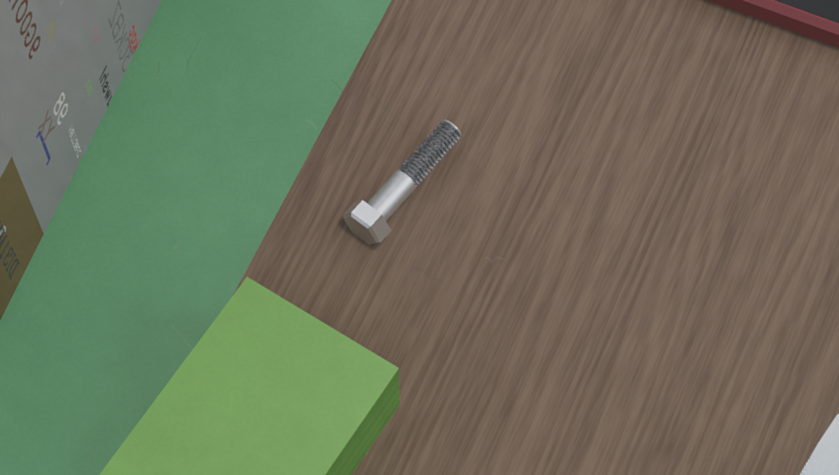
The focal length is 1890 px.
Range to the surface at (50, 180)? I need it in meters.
Close to 0.414 m.
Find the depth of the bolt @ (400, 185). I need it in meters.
About 0.418 m from the camera.
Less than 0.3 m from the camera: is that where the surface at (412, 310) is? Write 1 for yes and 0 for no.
0
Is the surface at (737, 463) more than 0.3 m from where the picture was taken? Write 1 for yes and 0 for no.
1
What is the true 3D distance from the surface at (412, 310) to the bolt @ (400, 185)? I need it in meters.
About 0.028 m apart.
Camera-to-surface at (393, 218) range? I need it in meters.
0.423 m.
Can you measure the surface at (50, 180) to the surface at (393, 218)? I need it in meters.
I get 0.076 m.
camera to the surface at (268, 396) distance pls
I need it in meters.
Maybe 0.382 m.
